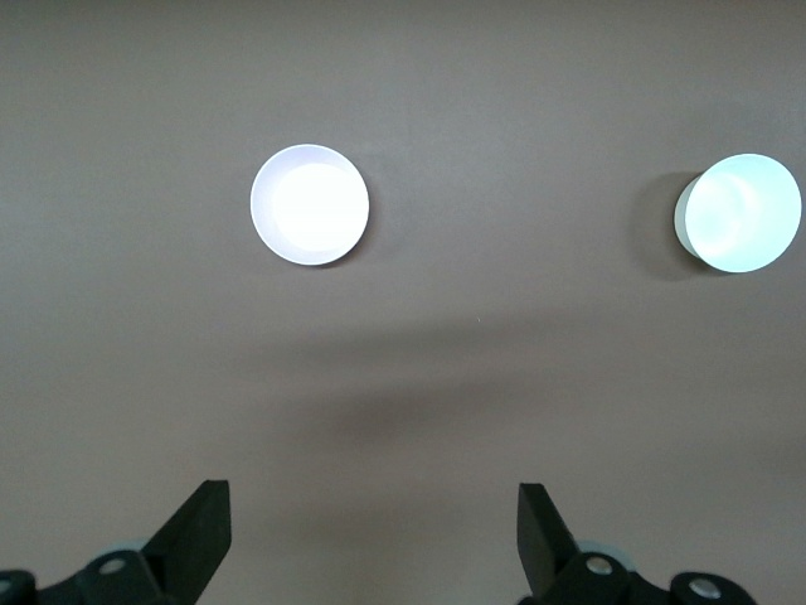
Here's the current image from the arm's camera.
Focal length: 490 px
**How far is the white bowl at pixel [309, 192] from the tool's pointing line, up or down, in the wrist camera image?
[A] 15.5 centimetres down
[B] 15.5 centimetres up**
[B] 15.5 centimetres up

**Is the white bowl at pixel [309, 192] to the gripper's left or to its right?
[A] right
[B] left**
[B] left

